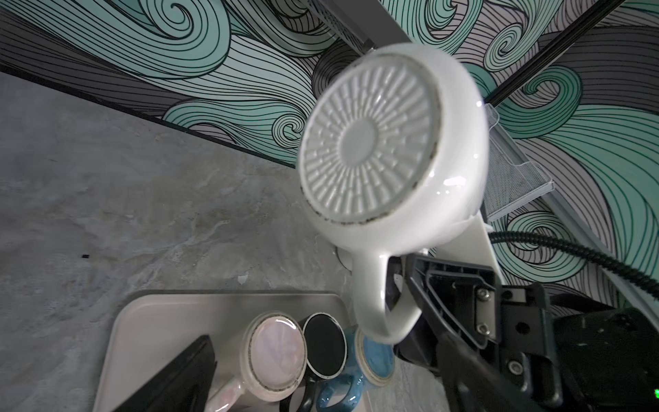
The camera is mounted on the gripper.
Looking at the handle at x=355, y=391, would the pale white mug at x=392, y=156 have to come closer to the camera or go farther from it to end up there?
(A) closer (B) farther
B
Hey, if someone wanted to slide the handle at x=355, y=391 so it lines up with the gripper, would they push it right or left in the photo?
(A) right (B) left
B
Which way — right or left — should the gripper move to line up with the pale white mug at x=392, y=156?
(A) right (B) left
A
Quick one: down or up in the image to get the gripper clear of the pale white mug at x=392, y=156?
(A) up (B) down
B
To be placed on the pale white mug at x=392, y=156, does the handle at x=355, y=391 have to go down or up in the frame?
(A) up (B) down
A
